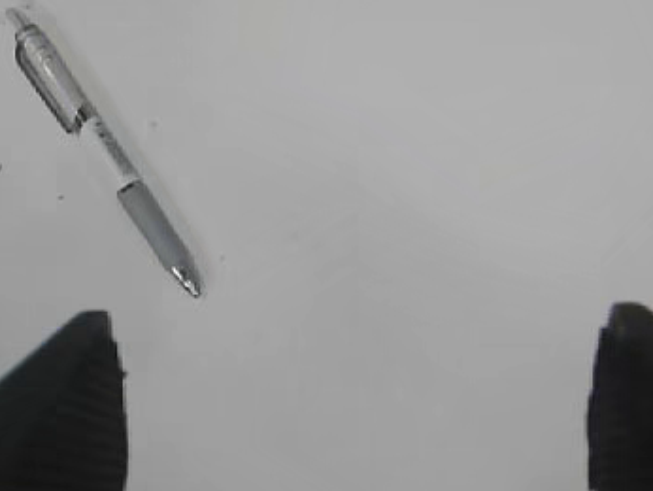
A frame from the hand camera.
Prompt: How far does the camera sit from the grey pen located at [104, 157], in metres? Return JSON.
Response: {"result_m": 0.402}

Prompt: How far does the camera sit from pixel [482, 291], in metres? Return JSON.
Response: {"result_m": 0.404}

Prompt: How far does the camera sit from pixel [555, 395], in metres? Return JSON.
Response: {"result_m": 0.403}

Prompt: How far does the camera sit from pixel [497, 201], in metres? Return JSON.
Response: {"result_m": 0.405}

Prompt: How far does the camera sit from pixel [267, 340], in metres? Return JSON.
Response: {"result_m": 0.405}

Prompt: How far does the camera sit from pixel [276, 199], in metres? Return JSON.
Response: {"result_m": 0.406}

